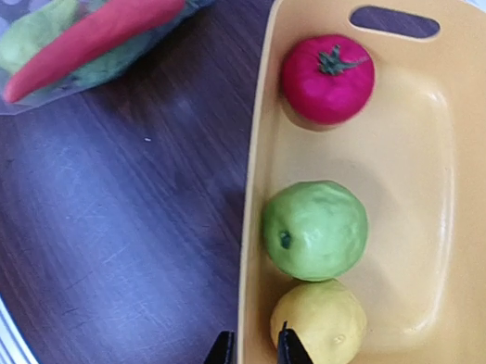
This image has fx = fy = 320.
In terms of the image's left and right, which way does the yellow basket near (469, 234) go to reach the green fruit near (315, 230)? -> left
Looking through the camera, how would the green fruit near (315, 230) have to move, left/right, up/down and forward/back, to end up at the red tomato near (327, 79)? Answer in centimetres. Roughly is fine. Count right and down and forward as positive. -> 2, -11, 2
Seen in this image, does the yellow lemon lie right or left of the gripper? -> right
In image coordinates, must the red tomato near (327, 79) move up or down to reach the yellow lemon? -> down
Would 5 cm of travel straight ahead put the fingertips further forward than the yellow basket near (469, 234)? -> nope
